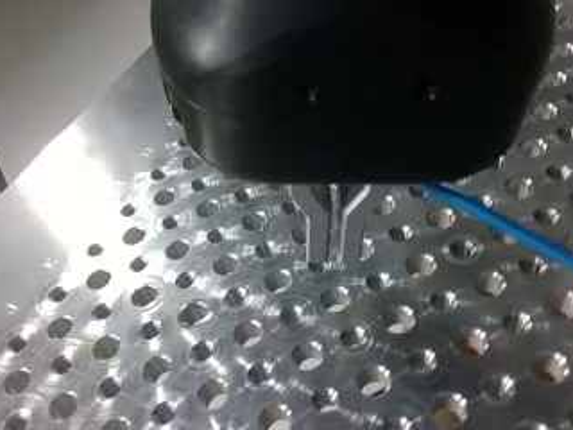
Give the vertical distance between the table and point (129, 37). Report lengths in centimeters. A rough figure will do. around 0 centimetres
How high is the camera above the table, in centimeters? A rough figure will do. around 14 centimetres
